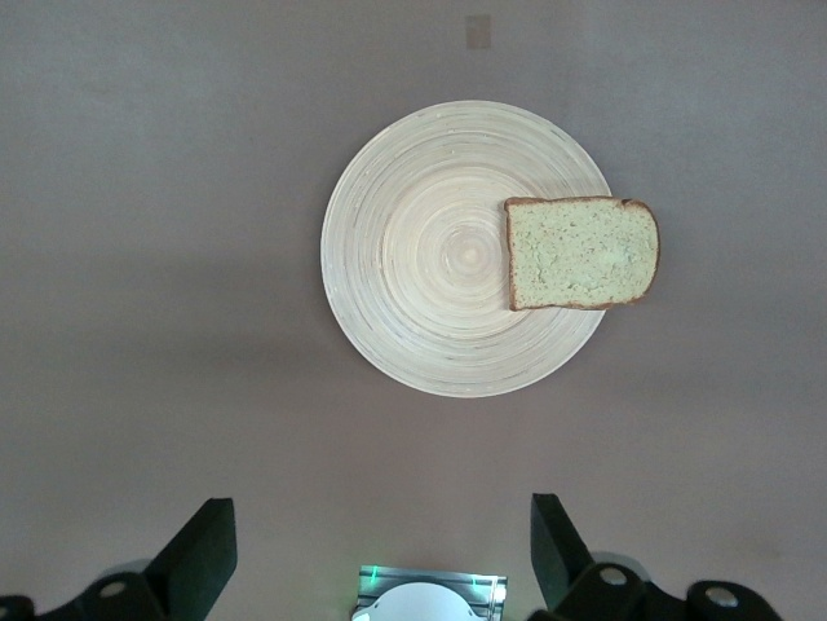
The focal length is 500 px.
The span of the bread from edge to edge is 14.0 cm.
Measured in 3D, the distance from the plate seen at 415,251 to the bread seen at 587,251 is 17.5 cm.
